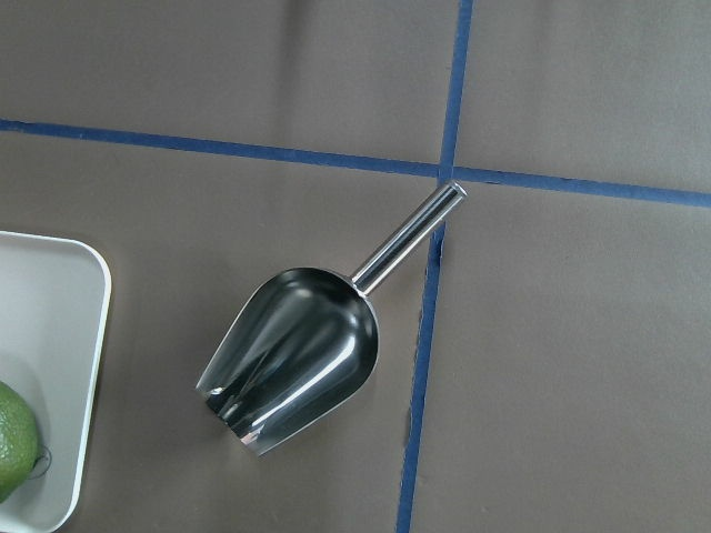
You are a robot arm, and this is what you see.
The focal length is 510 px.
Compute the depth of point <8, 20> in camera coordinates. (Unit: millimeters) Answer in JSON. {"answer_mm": 420}
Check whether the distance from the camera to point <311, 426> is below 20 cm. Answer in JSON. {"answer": false}
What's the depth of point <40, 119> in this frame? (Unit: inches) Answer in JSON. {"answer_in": 16.3}
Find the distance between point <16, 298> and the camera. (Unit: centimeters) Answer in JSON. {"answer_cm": 40.2}
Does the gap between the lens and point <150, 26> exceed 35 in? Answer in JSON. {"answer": false}
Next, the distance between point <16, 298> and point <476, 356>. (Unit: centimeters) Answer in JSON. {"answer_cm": 35.9}
